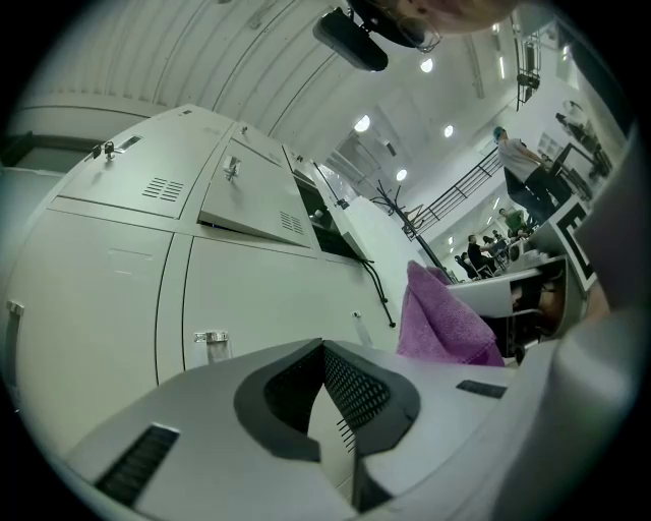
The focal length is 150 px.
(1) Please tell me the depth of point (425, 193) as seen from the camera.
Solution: Roughly 465.7 centimeters.
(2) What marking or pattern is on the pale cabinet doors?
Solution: Some of the doors have small groups of slotted vents cut into them.
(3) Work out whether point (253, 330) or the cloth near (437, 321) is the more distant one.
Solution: Farther: point (253, 330)
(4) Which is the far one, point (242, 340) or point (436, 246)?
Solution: Point (436, 246) is further away.
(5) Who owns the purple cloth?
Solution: Can't tell from the photo.
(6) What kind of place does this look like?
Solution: It looks like a large, bright indoor workspace with a high white ceiling, lights and metal lockers or cabinets.
